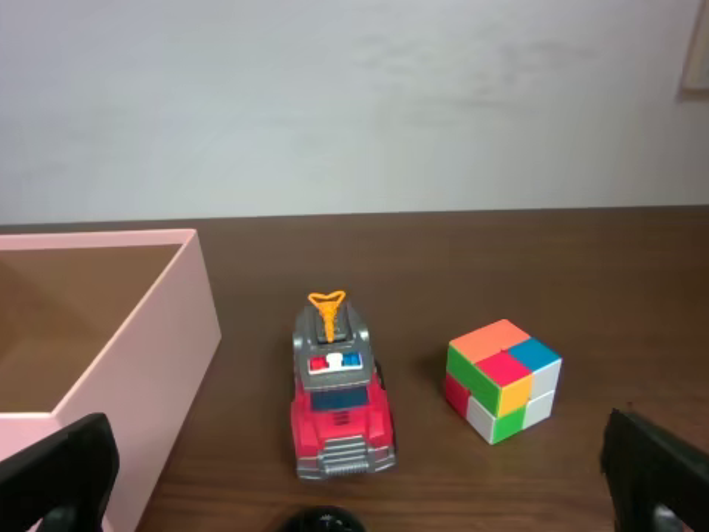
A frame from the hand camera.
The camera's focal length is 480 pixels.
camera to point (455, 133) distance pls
Looks like 57.8 cm.
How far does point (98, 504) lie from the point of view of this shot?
It's about 8.9 cm away.
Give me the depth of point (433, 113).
56.8 cm from the camera.
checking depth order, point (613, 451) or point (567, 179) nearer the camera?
Looks like point (613, 451).
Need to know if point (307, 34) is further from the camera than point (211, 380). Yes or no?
yes
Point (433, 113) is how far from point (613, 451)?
Somewhere around 52.6 cm.
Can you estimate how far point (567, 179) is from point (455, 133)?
Around 15.3 cm, point to point.
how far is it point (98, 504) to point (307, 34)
The distance is about 53.9 cm.
